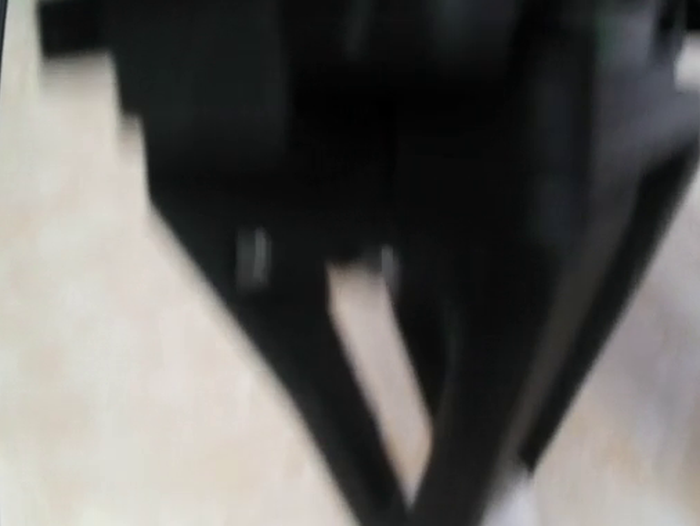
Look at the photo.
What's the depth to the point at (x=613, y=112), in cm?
7.1 cm
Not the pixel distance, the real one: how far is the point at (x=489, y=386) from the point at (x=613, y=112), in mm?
36 mm
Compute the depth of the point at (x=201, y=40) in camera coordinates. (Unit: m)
0.063 m
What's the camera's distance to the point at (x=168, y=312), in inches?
8.9 in
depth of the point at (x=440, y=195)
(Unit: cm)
6.2 cm
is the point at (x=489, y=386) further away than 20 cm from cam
No
